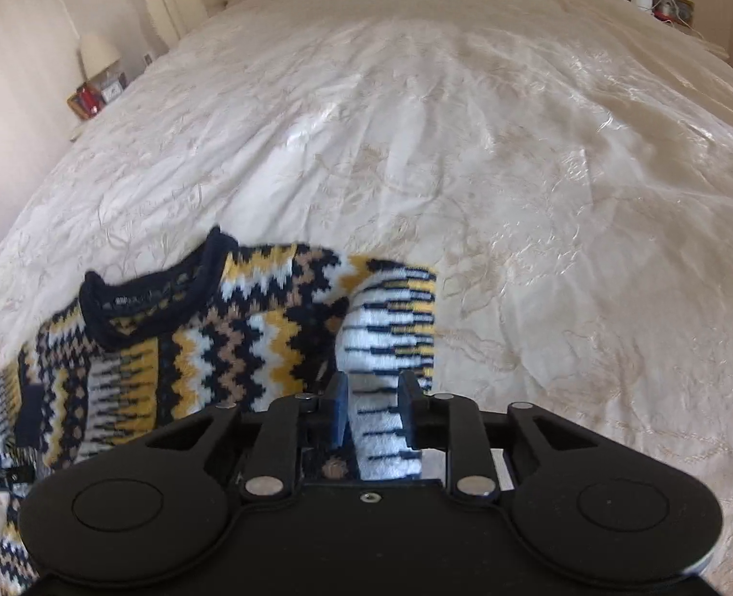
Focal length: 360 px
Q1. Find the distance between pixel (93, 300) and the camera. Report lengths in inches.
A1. Roughly 10.8 inches.

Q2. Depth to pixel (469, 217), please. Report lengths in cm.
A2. Roughly 23.5 centimetres.

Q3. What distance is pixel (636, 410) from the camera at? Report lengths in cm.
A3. Roughly 12.6 centimetres.

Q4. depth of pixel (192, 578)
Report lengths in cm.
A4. Roughly 3.4 centimetres.

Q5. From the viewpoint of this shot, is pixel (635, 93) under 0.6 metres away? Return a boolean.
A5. True

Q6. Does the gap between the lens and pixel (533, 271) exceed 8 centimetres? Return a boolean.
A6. True

